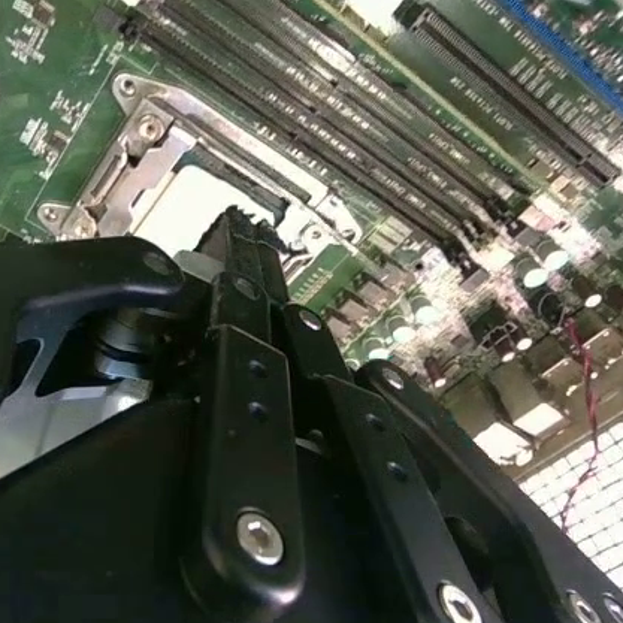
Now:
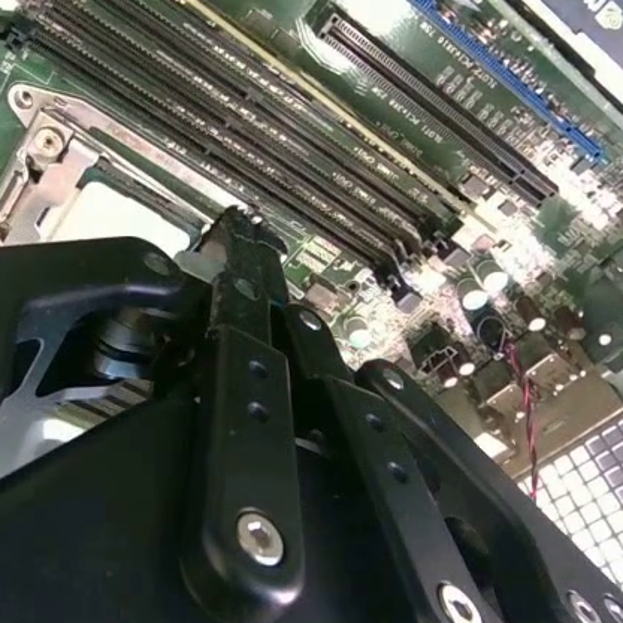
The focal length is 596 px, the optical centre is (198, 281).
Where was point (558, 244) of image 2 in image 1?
[614, 225]
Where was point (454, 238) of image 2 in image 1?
[522, 218]
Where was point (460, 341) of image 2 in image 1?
[517, 318]
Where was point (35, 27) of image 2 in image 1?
[146, 21]
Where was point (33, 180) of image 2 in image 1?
[131, 164]
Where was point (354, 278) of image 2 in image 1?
[421, 258]
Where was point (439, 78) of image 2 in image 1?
[514, 69]
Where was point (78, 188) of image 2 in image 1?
[174, 172]
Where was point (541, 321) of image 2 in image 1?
[598, 298]
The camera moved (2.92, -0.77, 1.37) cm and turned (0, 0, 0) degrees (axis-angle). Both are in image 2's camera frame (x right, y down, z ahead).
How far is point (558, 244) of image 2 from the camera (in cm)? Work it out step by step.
Match in image 1: (614, 225)
Lens distortion: too large to triangulate
Estimated depth ≈ 19.8 cm
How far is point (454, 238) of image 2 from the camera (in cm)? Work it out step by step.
Match in image 1: (522, 218)
Lens distortion: small
With the camera's turn undone = (522, 218) rotated by (0, 0, 0) degrees = (522, 218)
Parallax in x = 522 - 454 = 68 px
Pixels from centre = 522 - 198 = 324 px
Depth = (focal length · move right - pixels from centre · move ahead) / parallax = (596 · 2.92 - 324 · 1.37) / 68 = (1740.32 - 443.88) / 68 = 1296.44 / 68 = 19.1 cm
